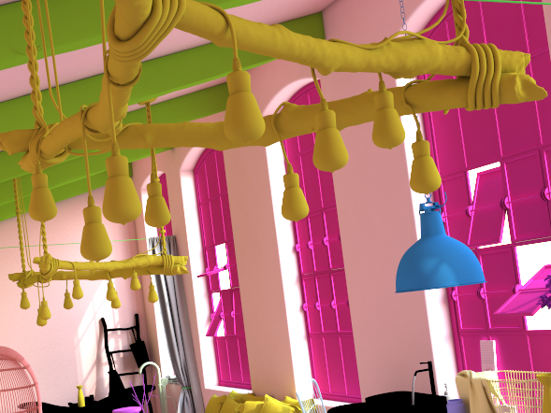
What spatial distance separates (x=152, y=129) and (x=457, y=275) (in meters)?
2.27

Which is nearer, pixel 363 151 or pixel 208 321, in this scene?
pixel 363 151

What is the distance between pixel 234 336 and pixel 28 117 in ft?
15.6

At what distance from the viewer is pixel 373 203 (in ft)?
21.9

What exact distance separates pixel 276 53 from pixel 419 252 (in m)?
2.81

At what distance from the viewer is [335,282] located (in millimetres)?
7733

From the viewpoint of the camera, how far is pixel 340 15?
6.97 m

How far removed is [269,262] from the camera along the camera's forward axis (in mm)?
8465

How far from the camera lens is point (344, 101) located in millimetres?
2941

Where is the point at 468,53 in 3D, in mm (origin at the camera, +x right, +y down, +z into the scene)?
(600, -476, 2673)

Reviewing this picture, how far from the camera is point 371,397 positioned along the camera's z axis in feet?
18.8

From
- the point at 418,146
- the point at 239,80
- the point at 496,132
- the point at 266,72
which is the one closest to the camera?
the point at 239,80

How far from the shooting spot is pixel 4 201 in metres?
9.76

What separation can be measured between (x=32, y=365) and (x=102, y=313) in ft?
4.20

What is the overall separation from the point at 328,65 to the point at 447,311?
4172 mm

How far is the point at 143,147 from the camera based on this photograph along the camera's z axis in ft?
10.4

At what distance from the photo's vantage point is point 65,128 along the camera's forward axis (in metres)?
2.78

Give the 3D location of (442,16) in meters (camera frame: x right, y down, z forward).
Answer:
(0.54, -0.61, 2.76)

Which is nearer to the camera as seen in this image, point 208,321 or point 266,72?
point 266,72

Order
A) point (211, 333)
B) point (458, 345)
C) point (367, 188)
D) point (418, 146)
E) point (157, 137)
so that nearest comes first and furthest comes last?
point (418, 146) → point (157, 137) → point (458, 345) → point (367, 188) → point (211, 333)

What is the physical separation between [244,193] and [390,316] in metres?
2.84

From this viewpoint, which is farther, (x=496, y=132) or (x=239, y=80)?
(x=496, y=132)

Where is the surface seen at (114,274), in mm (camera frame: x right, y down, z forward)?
(-1627, 685, 8283)
